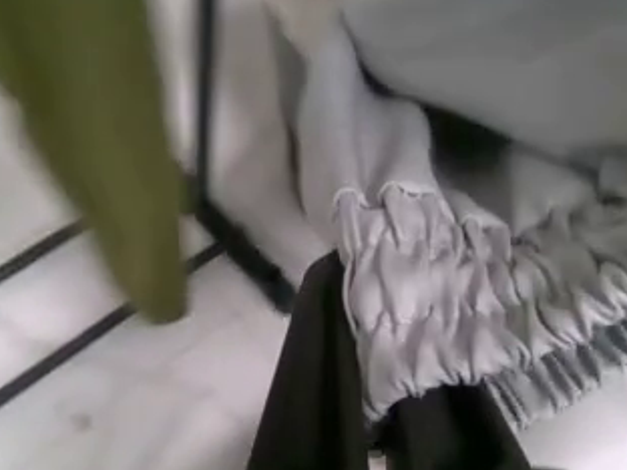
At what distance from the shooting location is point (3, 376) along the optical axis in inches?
31.60

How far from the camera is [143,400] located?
82.1 centimetres

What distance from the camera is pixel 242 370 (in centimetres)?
86.2

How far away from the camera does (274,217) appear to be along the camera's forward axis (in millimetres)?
975

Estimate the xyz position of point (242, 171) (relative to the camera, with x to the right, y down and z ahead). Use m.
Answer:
(-0.110, -0.095, 1.004)

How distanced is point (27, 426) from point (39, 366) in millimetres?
77

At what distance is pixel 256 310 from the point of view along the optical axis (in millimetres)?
904

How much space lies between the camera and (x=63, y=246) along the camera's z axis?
35.29 inches

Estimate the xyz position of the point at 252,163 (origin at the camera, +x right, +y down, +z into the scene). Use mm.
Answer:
(-95, -108, 1012)

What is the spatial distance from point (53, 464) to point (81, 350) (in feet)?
0.483

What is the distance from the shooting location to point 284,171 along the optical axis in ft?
3.311

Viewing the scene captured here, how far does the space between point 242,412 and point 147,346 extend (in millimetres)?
153

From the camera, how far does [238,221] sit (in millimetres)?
962

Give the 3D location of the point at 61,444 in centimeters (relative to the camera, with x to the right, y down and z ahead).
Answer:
(-31.1, 25.9, 77.7)

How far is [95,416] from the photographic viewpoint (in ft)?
2.626
